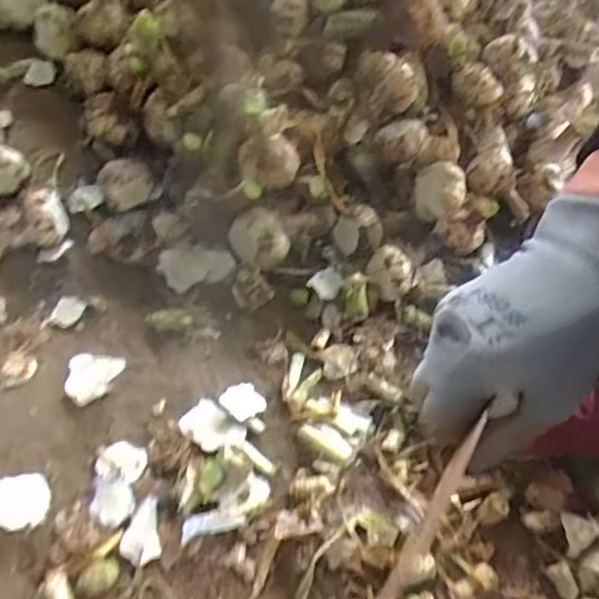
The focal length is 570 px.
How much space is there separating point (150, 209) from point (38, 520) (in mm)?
281

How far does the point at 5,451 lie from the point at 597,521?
43.4cm

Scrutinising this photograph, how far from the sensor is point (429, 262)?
530mm

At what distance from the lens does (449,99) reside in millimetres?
567

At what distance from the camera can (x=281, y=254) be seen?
1.626ft

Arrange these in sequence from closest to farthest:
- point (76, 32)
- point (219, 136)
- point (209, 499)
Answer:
point (209, 499), point (219, 136), point (76, 32)

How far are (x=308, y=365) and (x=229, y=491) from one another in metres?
0.12

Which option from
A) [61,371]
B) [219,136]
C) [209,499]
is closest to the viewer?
[209,499]

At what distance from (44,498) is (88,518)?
35 millimetres

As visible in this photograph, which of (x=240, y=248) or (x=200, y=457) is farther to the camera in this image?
(x=240, y=248)

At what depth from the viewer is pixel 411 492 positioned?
41.2 cm

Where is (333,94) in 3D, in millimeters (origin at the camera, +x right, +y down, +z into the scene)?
(32, -188, 521)

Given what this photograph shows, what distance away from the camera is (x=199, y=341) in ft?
1.57

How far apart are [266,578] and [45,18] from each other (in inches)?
22.31

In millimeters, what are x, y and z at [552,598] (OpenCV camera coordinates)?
(173, 204, 386)

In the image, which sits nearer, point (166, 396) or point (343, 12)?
point (166, 396)

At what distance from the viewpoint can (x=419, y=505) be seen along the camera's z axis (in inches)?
15.98

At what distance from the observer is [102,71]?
1.868 ft

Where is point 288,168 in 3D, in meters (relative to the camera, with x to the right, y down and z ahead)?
(-0.009, -0.115, 0.495)

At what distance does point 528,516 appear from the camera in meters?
0.40

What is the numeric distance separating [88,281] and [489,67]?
431 mm

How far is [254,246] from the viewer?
0.48 metres

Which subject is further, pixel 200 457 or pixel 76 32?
pixel 76 32
